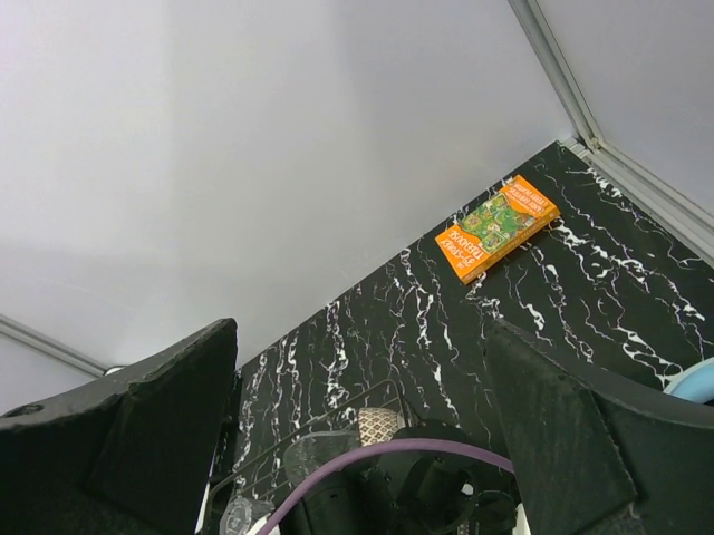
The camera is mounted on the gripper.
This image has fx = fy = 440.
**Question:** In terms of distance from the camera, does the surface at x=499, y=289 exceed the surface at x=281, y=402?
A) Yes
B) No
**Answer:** B

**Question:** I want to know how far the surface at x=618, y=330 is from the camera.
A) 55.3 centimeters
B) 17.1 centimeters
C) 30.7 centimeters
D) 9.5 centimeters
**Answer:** A

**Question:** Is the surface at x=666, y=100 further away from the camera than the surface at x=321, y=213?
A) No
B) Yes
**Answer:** A

